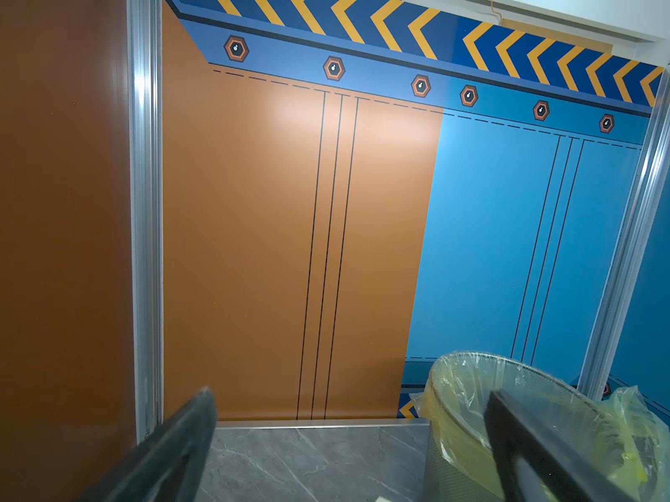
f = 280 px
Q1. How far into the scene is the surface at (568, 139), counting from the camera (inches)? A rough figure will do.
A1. 26 inches

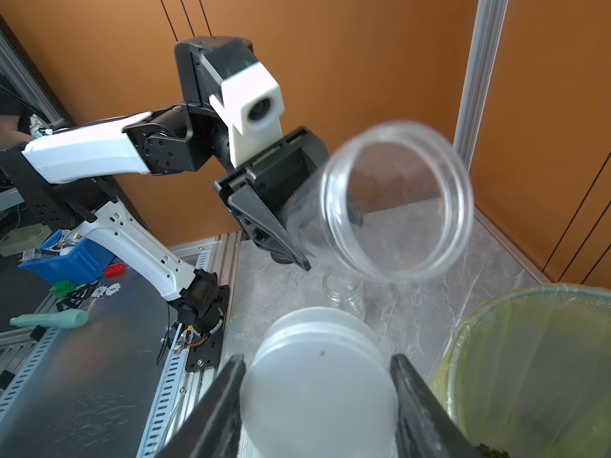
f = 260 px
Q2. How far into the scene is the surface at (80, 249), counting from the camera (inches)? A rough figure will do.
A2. 29 inches

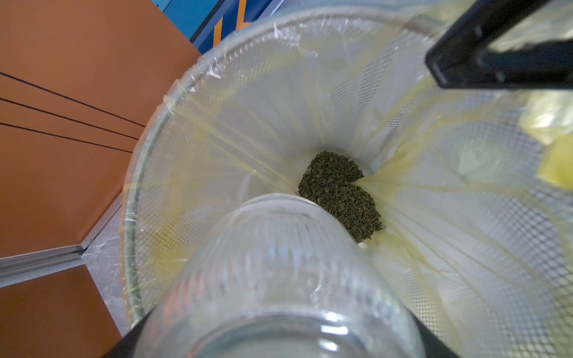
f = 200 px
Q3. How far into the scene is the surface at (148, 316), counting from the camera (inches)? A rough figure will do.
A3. 2 inches

